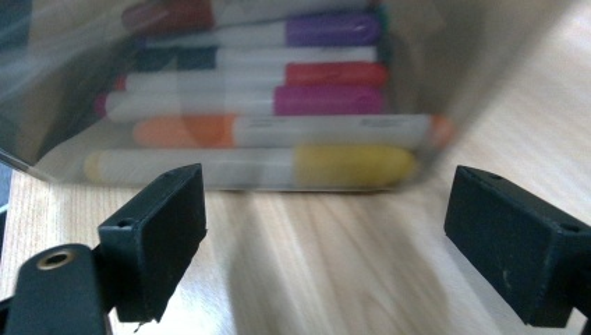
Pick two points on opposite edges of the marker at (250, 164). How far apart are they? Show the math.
Physical size ~ 1.5 cm
Endpoints: (250, 150), (250, 186)
Size in pixels = 186 - 150 = 36 px
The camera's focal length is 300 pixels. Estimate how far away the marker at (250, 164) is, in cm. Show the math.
Distance from the camera = focal length * physical size / size in pixels = 300 * 1.5 / 36 = 12.5 cm
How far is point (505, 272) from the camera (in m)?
0.071
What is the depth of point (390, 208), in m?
0.124
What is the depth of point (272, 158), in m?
0.125
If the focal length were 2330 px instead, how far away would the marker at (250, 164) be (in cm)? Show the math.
Distance from the camera = focal length * physical size / size in pixels = 2330 * 1.5 / 36 = 97.1 cm
